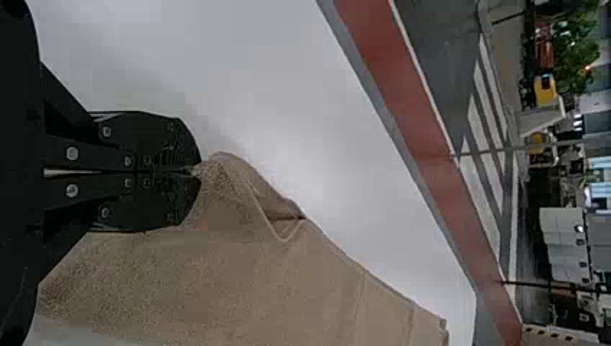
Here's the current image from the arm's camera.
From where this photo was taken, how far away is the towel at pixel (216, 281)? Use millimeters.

It's about 294 mm away.

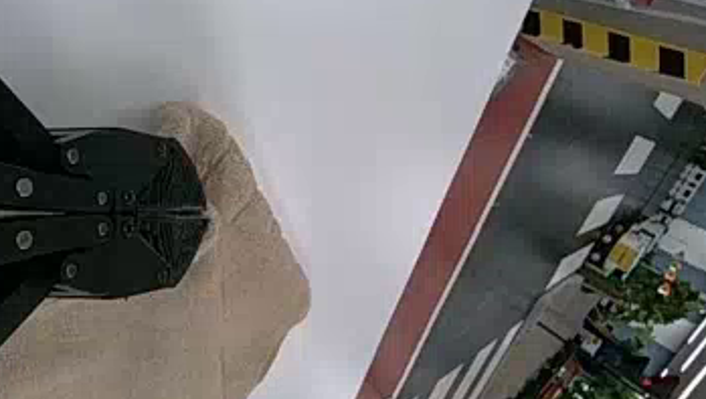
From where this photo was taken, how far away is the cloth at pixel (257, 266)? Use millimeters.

It's about 307 mm away.

